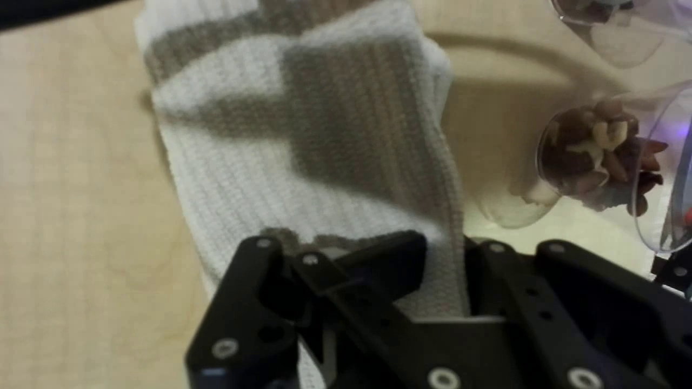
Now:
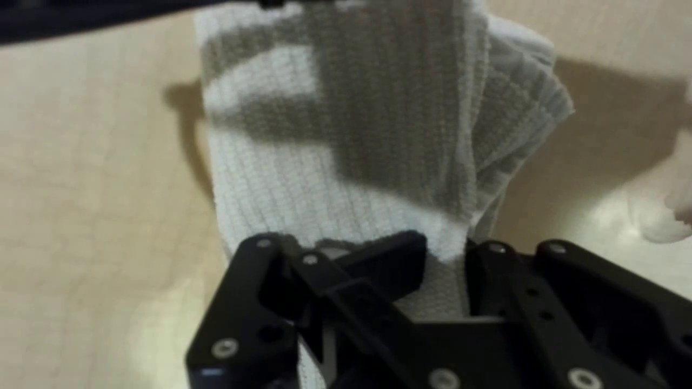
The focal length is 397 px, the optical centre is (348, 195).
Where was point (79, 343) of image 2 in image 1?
out of view
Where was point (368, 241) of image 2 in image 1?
moved
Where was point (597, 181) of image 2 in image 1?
hidden
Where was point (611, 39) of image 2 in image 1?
hidden
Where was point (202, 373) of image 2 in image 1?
on the gripper
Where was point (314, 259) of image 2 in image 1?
on the gripper
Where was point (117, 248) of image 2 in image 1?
out of view
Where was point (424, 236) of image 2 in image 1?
moved
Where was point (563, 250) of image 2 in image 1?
on the gripper
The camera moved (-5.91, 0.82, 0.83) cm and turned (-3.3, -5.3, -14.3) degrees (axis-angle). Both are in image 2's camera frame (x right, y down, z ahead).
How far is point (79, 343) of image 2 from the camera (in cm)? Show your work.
Match in image 1: out of view, so can't triangulate
Estimated depth: about 16.5 cm
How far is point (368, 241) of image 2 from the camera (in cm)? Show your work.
Match in image 1: it moved, so can't triangulate
Estimated depth: about 14.2 cm
